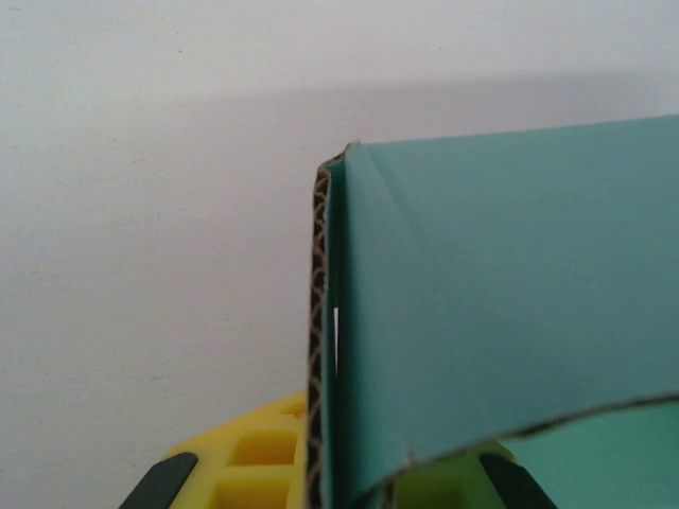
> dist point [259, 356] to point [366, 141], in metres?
0.085 m
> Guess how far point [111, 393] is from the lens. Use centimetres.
12.1 cm
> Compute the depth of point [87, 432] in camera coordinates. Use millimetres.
117 mm
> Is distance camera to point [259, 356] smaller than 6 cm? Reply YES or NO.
NO
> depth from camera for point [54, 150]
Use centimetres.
13.8 cm
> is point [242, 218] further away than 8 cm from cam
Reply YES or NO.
YES
